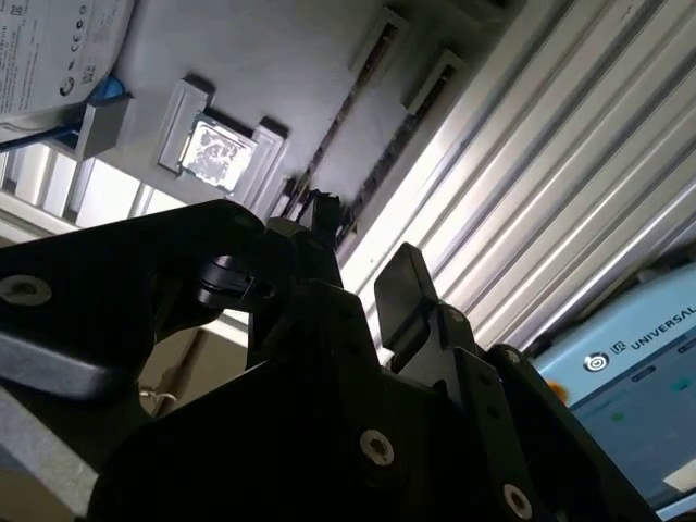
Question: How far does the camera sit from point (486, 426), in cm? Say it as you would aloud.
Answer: Seven centimetres.

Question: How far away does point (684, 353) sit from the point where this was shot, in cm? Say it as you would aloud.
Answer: Thirty centimetres.

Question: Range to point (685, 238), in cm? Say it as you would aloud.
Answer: Twenty-nine centimetres.

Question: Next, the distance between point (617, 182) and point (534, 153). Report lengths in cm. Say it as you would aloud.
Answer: Six centimetres.

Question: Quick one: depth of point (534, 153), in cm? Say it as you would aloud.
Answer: Twenty-six centimetres.

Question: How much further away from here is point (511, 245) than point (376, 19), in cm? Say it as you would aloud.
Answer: Seven centimetres.

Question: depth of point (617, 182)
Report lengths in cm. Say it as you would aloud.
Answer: Twenty-seven centimetres.

